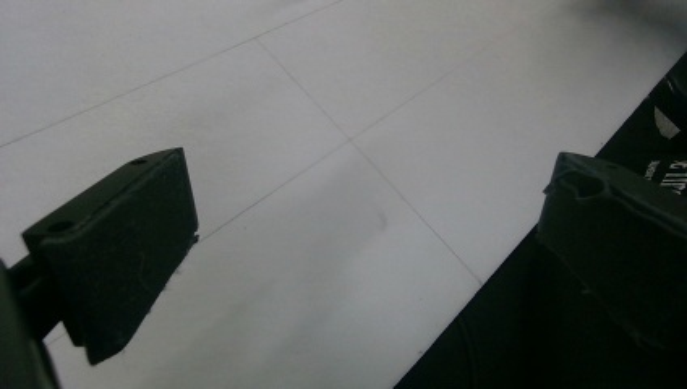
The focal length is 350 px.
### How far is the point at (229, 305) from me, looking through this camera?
~15.6 centimeters

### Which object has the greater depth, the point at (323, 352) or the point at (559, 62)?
The point at (559, 62)

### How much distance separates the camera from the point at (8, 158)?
~16.3 centimeters

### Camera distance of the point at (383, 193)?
~19.5 centimeters

